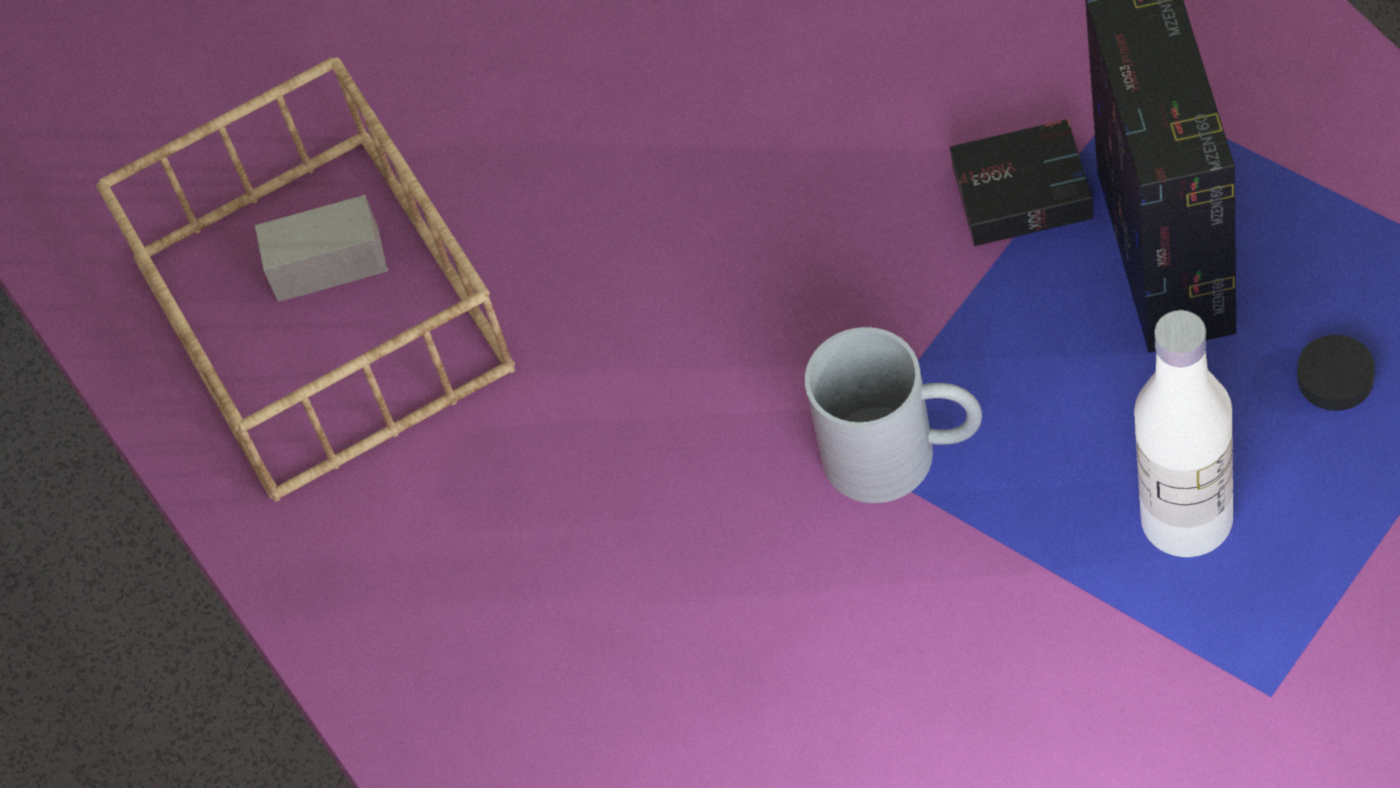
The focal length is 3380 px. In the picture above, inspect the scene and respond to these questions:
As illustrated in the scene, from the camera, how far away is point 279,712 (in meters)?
3.102

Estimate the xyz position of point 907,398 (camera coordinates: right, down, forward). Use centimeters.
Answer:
(13.4, 0.3, 217.6)

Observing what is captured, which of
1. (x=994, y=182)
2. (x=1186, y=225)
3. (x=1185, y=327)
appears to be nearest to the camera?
(x=1185, y=327)

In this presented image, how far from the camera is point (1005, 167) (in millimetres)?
2348

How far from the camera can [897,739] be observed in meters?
2.167

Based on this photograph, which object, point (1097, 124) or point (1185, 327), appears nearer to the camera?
point (1185, 327)

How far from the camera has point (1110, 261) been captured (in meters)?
2.329

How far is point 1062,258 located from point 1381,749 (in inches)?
16.66

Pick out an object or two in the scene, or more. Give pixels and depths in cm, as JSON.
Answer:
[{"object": "bottle", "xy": [1184, 444], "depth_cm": 208.3}, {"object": "block", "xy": [321, 248], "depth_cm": 237.7}]

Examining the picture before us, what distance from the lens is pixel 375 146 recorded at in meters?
2.404

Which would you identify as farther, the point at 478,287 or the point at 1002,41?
the point at 1002,41

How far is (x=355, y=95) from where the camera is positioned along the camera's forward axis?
2.367 m

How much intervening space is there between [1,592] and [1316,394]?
1.460 meters

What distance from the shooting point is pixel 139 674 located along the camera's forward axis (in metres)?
3.143

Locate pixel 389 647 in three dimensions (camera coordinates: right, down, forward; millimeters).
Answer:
(-207, 169, 2254)

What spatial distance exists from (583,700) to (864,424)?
10.25 inches

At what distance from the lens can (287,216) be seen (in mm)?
2395

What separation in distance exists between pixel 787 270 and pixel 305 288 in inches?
13.56
